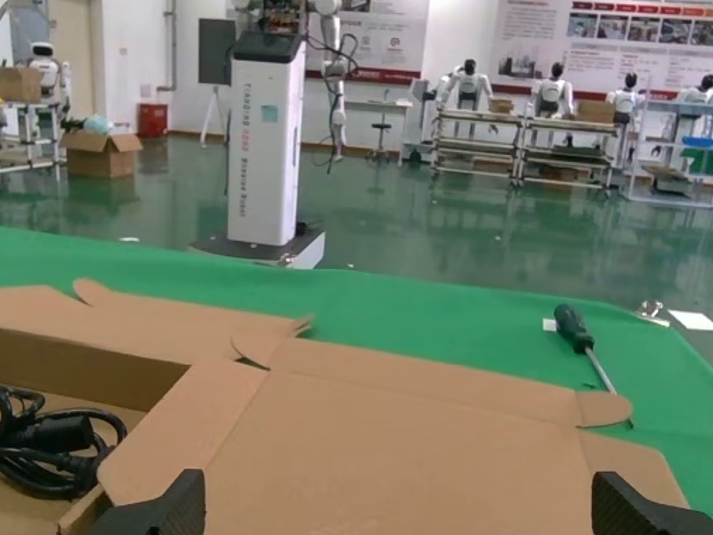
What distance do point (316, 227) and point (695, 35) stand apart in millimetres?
5492

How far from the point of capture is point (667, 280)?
352.5cm

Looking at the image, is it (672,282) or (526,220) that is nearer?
(672,282)

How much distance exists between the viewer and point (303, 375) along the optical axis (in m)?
0.42

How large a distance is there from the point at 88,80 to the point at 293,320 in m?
6.71

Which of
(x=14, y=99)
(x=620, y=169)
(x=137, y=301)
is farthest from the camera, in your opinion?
(x=620, y=169)

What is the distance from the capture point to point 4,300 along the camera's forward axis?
0.54 meters

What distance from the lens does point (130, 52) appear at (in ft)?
21.83

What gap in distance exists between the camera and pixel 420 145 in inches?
262.53

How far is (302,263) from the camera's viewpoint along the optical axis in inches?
102.15

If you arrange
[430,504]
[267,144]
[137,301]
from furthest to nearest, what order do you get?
[267,144], [137,301], [430,504]

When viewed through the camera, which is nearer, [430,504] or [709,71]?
[430,504]

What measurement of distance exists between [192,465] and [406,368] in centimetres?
18.4

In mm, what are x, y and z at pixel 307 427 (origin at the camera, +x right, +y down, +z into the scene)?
(-32, 106, 368)

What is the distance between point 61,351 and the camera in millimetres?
461

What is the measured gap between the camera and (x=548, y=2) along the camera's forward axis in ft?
20.20

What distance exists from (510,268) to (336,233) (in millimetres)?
1224

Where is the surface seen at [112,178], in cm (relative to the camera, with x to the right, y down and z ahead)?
(-227.0, -83.1, 508.8)

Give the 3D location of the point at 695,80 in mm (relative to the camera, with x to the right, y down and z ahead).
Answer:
(3813, -2102, 6103)

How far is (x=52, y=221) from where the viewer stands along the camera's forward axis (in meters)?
3.72

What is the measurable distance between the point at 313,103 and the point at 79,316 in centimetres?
590.2

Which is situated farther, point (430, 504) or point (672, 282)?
point (672, 282)

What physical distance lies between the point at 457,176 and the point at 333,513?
6.20 metres
